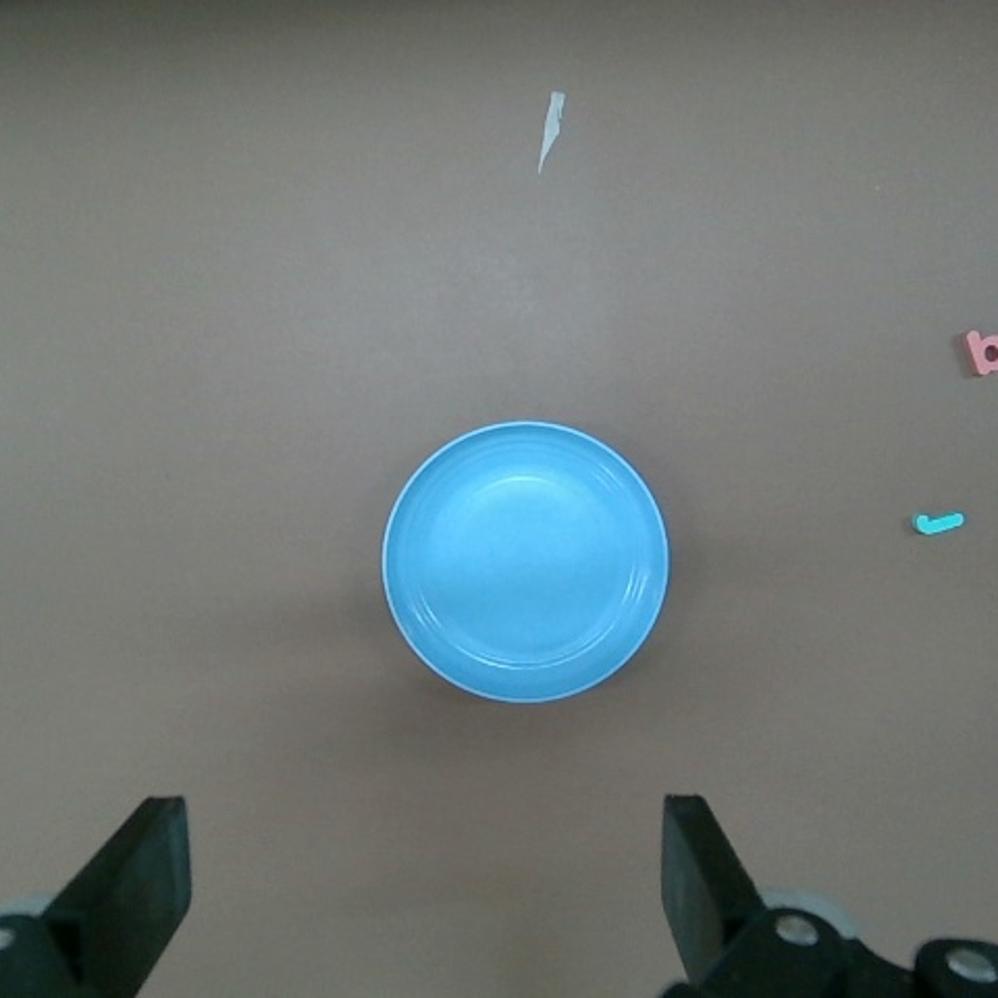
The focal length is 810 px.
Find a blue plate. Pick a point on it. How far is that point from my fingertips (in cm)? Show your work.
Where the fingertips would meet: at (427, 812), depth ~ 16.4 cm
Blue plate: at (524, 539), depth ~ 57.2 cm
Ahead = object depth - fingertip depth = 57.2 - 16.4 = 40.8 cm
Right of the fingertips ~ 4.3 cm
Down from the fingertips ~ -4.0 cm
Straight-line distance = sqrt(ahead**2 + right**2 + down**2) = sqrt(40.8**2 + 4.3**2 + (-4.0)**2) = 41.2 cm
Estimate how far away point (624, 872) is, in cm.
60.0
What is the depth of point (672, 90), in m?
0.538
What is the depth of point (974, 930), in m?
0.603
